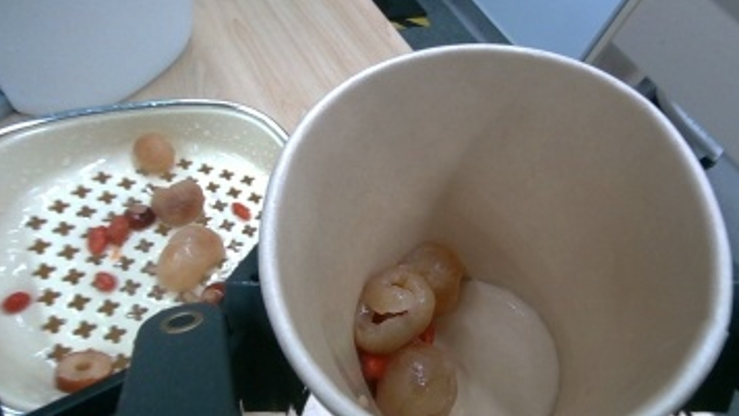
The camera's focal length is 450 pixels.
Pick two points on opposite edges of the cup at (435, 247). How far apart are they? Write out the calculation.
True span ≈ 7.0 cm
Edge pixels: (261, 247), (727, 247)
Span in pixels = 727 - 261 = 466 px
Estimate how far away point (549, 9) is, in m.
1.521
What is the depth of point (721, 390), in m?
0.075
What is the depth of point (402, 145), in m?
0.102
